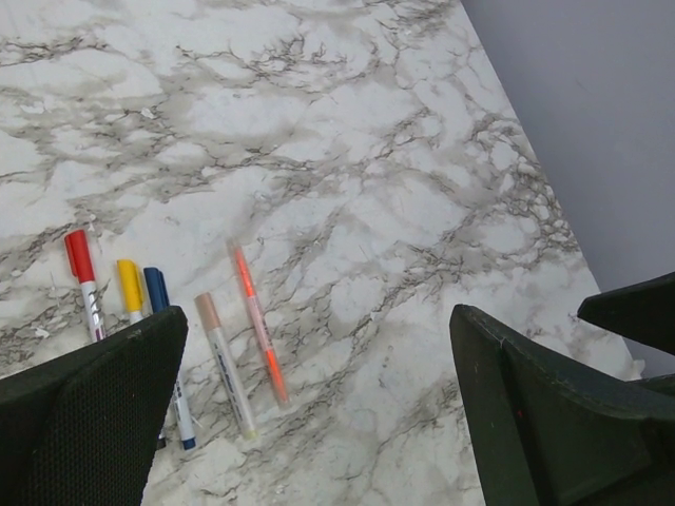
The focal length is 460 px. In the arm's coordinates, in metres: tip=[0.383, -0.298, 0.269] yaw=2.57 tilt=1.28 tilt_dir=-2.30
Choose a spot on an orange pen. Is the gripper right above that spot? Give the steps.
Orange pen: at (253, 306)
Going straight down, the gripper lands at: (177, 382)
Offset right in the picture ~ 0.055 m
Offset up in the picture ~ 0.066 m
Picture right, in the arm's axes = (cos(yaw), sin(yaw)) = (cos(2.57), sin(2.57)) = (-0.841, 0.541)
Picture up, in the arm's axes = (-sin(yaw), cos(yaw)) = (-0.541, -0.841)
Move = offset right * picture right + offset up * picture up = 0.055 * (-0.841, 0.541) + 0.066 * (-0.541, -0.841) = (-0.082, -0.026) m
Goal = tip + move = (0.383, -0.298) + (-0.082, -0.026) = (0.301, -0.324) m
Length of the move = sqrt((-0.082)**2 + (-0.026)**2) = 0.086 m
Lined up (within 0.02 m)? 0.086 >= 0.02, so no
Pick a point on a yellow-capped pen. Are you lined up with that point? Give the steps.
Yellow-capped pen: at (130, 279)
Going straight down, the gripper lands at: (177, 382)
Offset right in the picture ~ -0.046 m
Offset up in the picture ~ 0.074 m
Picture right, in the arm's axes = (cos(yaw), sin(yaw)) = (cos(2.57), sin(2.57)) = (-0.841, 0.541)
Picture up, in the arm's axes = (-sin(yaw), cos(yaw)) = (-0.541, -0.841)
Move = offset right * picture right + offset up * picture up = -0.046 * (-0.841, 0.541) + 0.074 * (-0.541, -0.841) = (-0.001, -0.087) m
Goal = tip + move = (0.383, -0.298) + (-0.001, -0.087) = (0.382, -0.385) m
Length of the move = sqrt((-0.001)**2 + (-0.087)**2) = 0.087 m
Lined up (within 0.02 m)? 0.087 >= 0.02, so no
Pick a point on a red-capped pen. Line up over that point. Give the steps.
Red-capped pen: at (77, 242)
Going straight down, the gripper lands at: (177, 382)
Offset right in the picture ~ -0.087 m
Offset up in the picture ~ 0.096 m
Picture right, in the arm's axes = (cos(yaw), sin(yaw)) = (cos(2.57), sin(2.57)) = (-0.841, 0.541)
Picture up, in the arm's axes = (-sin(yaw), cos(yaw)) = (-0.541, -0.841)
Move = offset right * picture right + offset up * picture up = -0.087 * (-0.841, 0.541) + 0.096 * (-0.541, -0.841) = (0.021, -0.128) m
Goal = tip + move = (0.383, -0.298) + (0.021, -0.128) = (0.404, -0.426) m
Length of the move = sqrt(0.021**2 + (-0.128)**2) = 0.130 m
Lined up already (within 0.02 m)? 0.130 >= 0.02, so no
